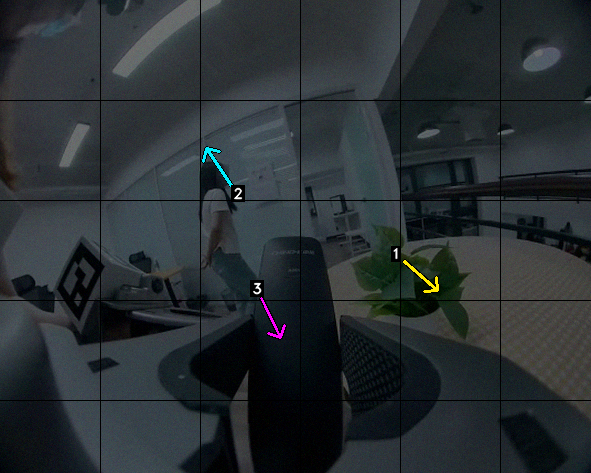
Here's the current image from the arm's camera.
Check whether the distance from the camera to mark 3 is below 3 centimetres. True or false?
false
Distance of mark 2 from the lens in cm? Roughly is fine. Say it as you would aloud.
one hundred ninety-two centimetres
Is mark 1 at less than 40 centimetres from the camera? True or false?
true
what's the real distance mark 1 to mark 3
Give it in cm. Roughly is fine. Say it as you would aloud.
twenty-six centimetres
